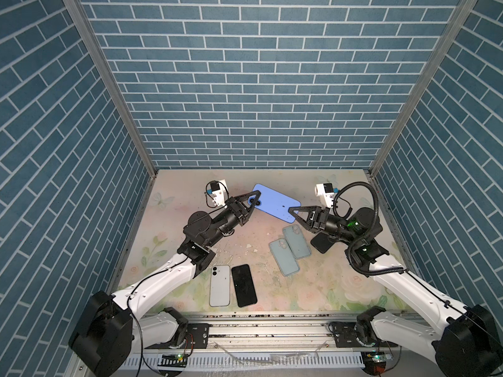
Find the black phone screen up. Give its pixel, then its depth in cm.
(242, 276), 89.3 cm
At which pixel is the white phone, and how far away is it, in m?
(220, 275), 0.881 m
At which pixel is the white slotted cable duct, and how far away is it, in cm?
(271, 360), 71.5 cm
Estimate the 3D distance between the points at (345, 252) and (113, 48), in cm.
101.4
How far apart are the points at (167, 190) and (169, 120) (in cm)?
33.9
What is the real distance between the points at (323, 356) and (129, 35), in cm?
122.6
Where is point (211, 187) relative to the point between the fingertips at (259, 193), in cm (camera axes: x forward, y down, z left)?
-0.8, -1.7, 13.9
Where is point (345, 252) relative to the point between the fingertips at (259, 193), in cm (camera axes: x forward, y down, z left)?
-7.1, 15.5, -22.5
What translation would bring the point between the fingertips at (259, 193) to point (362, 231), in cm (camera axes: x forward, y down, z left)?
-12.0, 9.2, -24.8
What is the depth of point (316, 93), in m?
0.940
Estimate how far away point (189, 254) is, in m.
0.583
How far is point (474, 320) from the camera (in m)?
0.413
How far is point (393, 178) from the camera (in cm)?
111.5
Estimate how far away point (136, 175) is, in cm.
112.1
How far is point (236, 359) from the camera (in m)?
0.714
